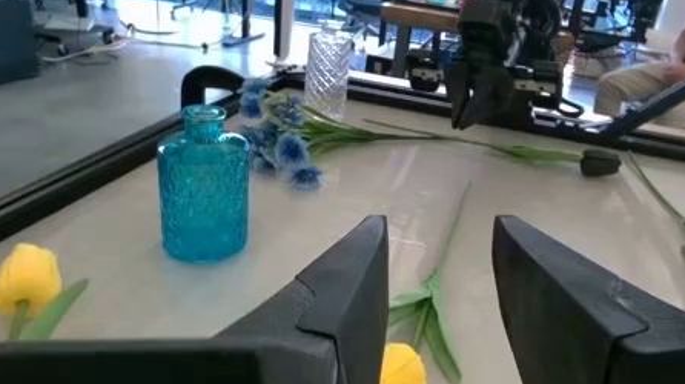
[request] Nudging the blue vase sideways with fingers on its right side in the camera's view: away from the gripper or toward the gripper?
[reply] Away from the gripper.
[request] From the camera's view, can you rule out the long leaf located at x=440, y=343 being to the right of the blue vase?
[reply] No.
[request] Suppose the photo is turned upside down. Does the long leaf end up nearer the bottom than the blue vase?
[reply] No.
